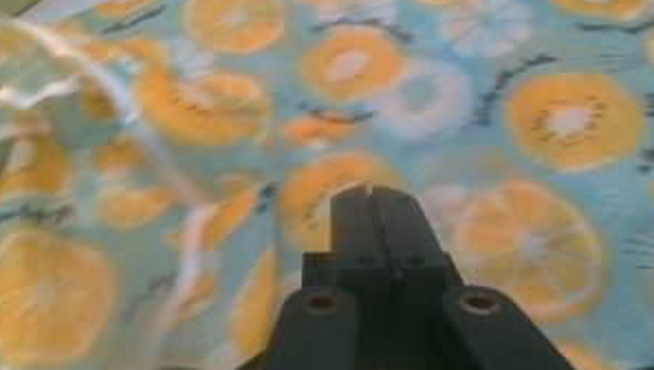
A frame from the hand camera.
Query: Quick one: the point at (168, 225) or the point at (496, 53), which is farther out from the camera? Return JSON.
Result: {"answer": "point at (496, 53)"}
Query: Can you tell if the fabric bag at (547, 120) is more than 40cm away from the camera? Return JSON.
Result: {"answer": false}
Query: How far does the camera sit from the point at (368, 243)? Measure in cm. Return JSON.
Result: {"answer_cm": 8.4}
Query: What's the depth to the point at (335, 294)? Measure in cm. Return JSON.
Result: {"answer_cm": 7.2}
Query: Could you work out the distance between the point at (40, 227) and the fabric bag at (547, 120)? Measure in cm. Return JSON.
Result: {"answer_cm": 18.5}
